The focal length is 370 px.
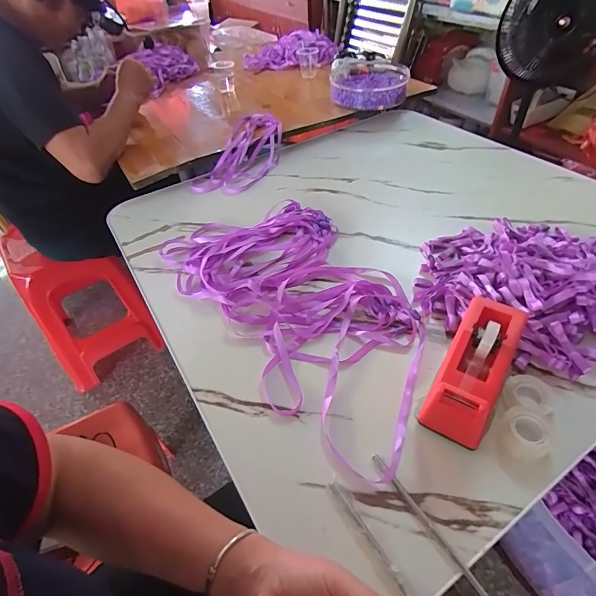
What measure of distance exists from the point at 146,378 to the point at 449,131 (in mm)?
1246

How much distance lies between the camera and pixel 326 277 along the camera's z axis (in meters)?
0.564

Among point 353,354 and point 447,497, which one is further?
point 353,354

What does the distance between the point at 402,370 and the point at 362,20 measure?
2.527 m

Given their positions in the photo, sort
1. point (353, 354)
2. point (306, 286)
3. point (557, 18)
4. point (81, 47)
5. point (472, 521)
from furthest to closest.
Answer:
point (81, 47), point (557, 18), point (306, 286), point (353, 354), point (472, 521)

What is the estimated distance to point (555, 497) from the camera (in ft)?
1.993

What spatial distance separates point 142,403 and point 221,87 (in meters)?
1.088

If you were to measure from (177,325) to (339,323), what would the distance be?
22.6 cm

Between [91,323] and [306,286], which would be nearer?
[306,286]

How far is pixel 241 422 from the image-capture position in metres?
0.414

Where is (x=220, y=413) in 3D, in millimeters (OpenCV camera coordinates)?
(-88, 132, 422)

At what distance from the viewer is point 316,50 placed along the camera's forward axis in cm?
127.1

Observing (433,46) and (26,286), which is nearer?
(26,286)

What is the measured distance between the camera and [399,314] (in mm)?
489

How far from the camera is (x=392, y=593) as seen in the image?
11.31 inches

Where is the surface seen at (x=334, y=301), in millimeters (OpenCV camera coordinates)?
(51, 5, 518)

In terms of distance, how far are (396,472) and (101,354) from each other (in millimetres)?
1259

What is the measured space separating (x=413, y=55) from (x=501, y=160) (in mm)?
1750

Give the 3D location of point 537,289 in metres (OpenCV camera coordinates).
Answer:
(0.293, -0.010, 0.448)

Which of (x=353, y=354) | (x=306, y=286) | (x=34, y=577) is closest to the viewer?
(x=34, y=577)

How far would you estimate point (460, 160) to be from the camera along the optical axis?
0.799 metres

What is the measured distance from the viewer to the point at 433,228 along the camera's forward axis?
2.157ft

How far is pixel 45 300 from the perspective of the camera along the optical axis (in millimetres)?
1175
